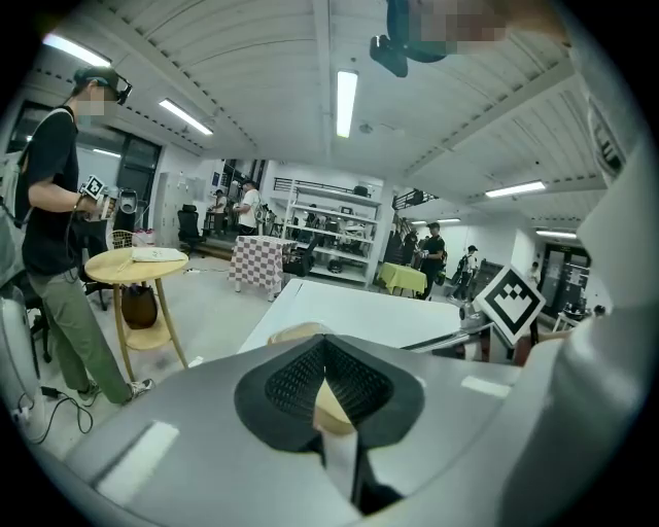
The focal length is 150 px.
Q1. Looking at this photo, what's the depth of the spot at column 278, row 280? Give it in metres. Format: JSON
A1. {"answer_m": 1.9}

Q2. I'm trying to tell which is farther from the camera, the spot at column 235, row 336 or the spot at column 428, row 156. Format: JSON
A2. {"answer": "spot at column 428, row 156"}

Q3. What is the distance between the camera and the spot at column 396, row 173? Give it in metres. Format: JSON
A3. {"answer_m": 3.5}

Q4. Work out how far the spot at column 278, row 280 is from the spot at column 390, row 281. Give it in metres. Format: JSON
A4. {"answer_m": 2.0}

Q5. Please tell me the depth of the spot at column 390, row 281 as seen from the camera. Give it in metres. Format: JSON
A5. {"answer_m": 2.7}

